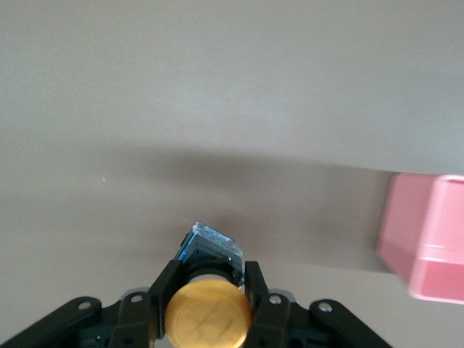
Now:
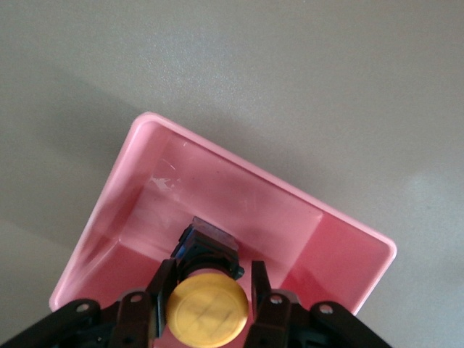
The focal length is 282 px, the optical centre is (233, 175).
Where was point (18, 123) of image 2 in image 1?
[305, 203]
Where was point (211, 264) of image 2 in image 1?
moved
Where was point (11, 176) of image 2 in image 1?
[307, 235]
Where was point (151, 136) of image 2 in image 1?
[420, 183]
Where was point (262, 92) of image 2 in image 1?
[442, 129]
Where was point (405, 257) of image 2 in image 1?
out of view
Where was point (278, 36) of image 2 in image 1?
[443, 92]
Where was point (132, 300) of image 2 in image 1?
on the gripper
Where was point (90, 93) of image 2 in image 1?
[341, 169]
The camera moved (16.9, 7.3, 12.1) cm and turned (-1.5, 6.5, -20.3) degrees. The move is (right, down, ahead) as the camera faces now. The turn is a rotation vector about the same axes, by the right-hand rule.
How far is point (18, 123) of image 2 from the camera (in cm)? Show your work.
Match in image 1: (305, 203)
Lens distortion: small
Corrected for the turn = (305, 203) rotated by (1.5, -6.5, 20.3) degrees = (260, 212)
Disparity in x = 260 - 18 = 242 px
Pixels from centre = 260 - 233 = 27 px
Depth = (focal length * move right - pixels from centre * move ahead) / disparity = (282 * 16.9 - 27 * 12.1) / 242 = (4765.8 - 326.7) / 242 = 4439.1 / 242 = 18.3 cm
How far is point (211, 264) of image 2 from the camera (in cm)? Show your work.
Match in image 1: it moved, so can't triangulate
Estimated depth ~ 15.2 cm
